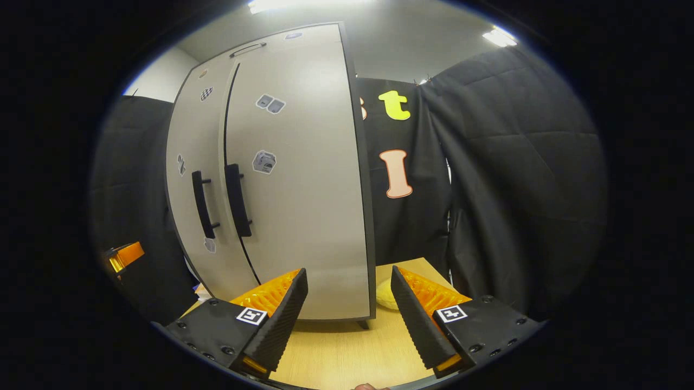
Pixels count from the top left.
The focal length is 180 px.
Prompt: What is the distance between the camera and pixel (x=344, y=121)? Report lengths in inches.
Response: 10.8 inches

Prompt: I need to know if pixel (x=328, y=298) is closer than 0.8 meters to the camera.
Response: Yep

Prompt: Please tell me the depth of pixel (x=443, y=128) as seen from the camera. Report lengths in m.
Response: 0.904 meters

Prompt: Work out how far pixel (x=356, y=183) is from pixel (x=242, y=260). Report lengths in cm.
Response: 31.0 centimeters

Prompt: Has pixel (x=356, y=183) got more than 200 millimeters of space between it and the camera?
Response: Yep

